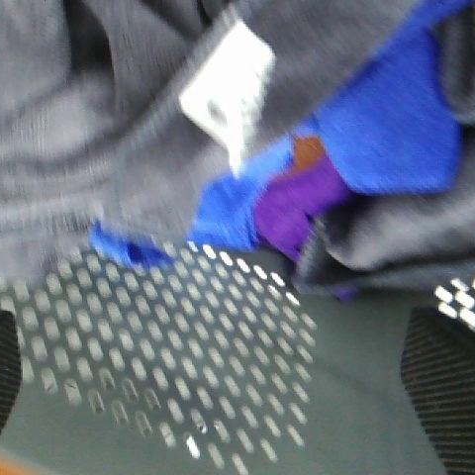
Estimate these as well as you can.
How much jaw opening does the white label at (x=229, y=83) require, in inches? 1 in.
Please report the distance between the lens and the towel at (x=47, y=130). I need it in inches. 7 in.
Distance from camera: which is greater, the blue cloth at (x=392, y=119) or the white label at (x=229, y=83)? The blue cloth.
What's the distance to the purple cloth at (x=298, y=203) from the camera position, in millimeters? 252 mm.
